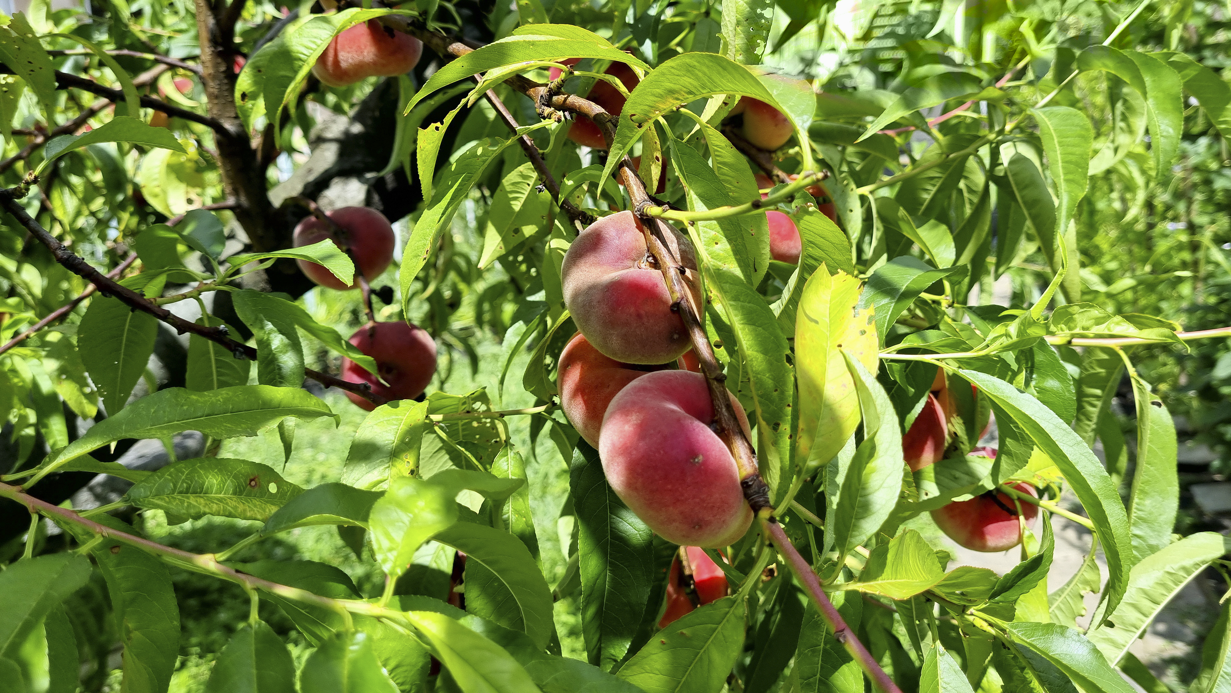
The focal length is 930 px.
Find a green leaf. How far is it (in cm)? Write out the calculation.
Location: (197, 417)
Endpoints: (49, 459), (323, 402)
Size in pixels = √((323 − 49)² + (459 − 402)²) = 280 px
True size ≈ 10.6 cm
Distance = focal length × true size / size in pixels = 930 × 10.6 / 280 = 35.2 cm
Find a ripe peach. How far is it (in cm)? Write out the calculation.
Location: (673, 460)
Endpoints: (634, 380), (717, 546)
Size in pixels = √((717 − 634)² + (546 − 380)²) = 186 px
True size ≈ 6.7 cm
Distance = focal length × true size / size in pixels = 930 × 6.7 / 186 = 33.5 cm
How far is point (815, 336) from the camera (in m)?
0.304
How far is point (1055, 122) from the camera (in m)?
0.432
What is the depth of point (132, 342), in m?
0.502
